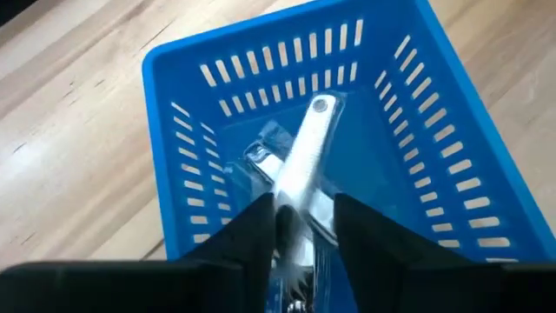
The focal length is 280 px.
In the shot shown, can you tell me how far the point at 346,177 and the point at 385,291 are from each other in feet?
0.271

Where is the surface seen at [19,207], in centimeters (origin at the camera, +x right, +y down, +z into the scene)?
(-14.8, 2.7, 15.8)

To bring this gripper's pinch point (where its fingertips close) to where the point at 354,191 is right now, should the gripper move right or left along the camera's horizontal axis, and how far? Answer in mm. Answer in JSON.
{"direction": "right", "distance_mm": 28}

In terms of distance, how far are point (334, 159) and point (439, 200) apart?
0.052m

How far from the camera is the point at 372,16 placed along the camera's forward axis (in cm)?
11.7

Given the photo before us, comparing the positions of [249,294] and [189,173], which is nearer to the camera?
[249,294]

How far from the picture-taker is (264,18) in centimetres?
10.9

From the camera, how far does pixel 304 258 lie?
0.118m

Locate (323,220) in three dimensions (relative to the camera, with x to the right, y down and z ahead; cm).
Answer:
(1.9, 2.6, 12.1)

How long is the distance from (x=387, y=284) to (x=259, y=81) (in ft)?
0.341

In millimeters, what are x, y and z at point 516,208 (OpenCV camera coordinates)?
(72, 15, 84)

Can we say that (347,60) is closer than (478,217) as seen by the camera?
No

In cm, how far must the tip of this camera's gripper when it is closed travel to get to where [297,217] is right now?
0.9

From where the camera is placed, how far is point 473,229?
0.103m

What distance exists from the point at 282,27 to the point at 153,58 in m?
0.052

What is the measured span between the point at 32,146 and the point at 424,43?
0.217 metres

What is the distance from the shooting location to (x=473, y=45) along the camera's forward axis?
0.162 meters

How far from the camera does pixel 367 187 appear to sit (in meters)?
0.143

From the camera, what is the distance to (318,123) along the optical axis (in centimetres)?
12.6

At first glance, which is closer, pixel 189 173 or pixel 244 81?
pixel 189 173

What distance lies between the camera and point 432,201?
0.406 feet

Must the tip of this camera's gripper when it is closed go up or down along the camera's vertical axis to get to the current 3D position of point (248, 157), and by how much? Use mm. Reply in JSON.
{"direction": "up", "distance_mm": 20}

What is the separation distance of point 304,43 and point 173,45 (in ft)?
0.178

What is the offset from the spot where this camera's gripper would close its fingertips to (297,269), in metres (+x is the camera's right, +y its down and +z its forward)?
(-0.003, 0.027, 0.008)

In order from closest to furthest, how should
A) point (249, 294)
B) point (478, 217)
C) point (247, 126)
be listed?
point (249, 294)
point (478, 217)
point (247, 126)

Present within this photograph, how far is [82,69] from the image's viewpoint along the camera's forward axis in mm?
181

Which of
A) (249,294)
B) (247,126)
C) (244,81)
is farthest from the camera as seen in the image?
(247,126)
